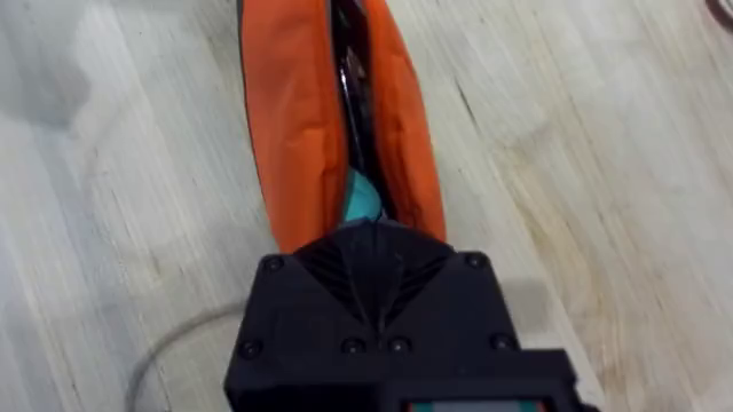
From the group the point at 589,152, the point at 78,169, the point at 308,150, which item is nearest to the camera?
the point at 308,150

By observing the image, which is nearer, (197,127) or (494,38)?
(197,127)

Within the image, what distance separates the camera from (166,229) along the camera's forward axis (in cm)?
24.4

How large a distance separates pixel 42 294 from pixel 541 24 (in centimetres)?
34.5

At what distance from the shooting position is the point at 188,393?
0.23m

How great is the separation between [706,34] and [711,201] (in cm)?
11.5

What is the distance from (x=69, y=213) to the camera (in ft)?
0.79

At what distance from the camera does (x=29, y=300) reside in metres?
0.23

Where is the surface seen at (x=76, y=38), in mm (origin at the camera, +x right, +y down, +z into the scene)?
(-180, -99, 255)

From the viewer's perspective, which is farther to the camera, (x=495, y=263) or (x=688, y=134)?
(x=688, y=134)

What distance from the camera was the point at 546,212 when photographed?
261 millimetres

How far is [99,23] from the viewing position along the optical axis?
0.845 feet

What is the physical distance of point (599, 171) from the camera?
26.6 cm

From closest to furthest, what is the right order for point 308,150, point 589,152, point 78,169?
point 308,150, point 78,169, point 589,152

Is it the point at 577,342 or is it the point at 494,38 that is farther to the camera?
the point at 494,38

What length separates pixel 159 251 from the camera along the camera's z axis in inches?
9.54

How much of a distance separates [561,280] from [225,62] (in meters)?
0.25

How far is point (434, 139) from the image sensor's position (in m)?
0.26

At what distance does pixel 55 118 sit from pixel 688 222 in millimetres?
395

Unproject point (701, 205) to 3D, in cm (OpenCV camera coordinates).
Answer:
(21.2, 0.4, 26.8)

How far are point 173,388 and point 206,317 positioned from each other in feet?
0.14

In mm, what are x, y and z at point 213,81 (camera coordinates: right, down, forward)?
(-97, -73, 258)

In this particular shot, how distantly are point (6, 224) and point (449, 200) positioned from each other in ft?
0.84
